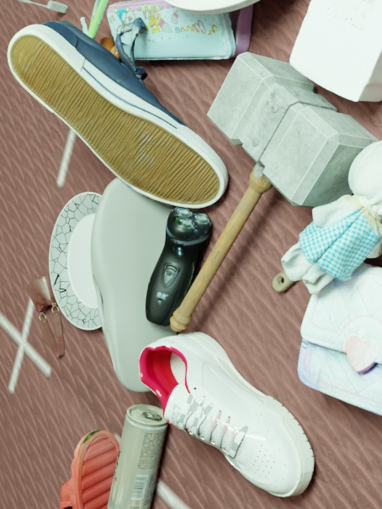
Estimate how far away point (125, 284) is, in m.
0.910
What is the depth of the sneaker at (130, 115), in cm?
91.1
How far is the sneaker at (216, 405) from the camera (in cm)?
83.1
